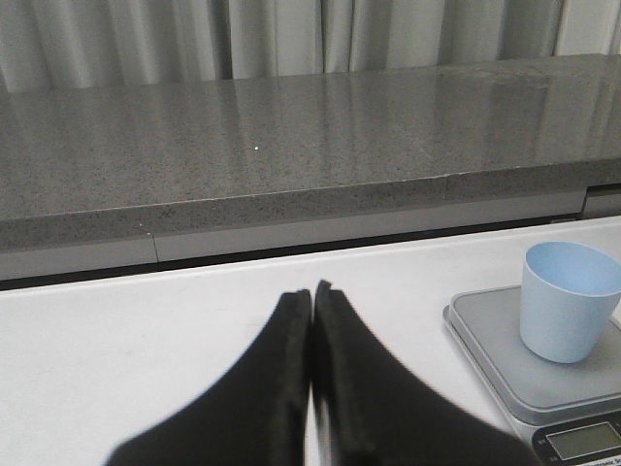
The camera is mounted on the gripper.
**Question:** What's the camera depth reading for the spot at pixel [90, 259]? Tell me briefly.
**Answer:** In camera coordinates, the spot at pixel [90, 259] has a depth of 58.5cm.

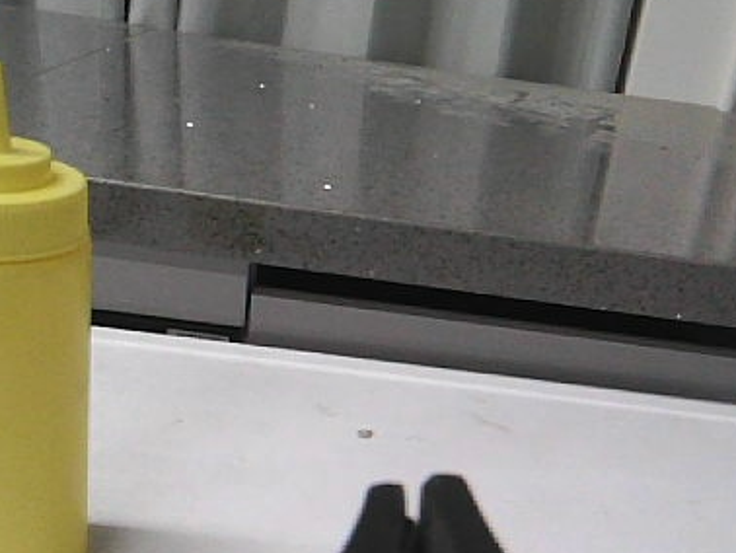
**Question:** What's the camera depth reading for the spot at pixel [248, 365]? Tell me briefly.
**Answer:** In camera coordinates, the spot at pixel [248, 365] has a depth of 57.9cm.

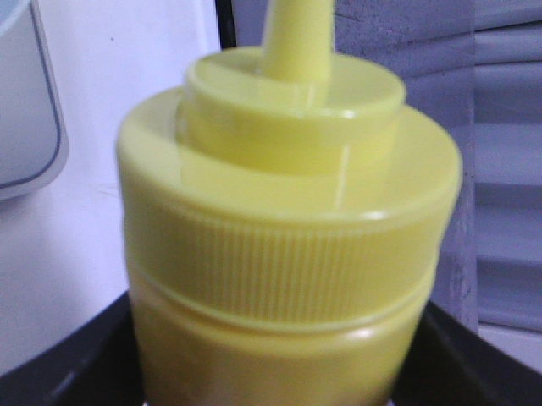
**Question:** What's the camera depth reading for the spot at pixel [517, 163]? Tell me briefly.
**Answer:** In camera coordinates, the spot at pixel [517, 163] has a depth of 80.9cm.

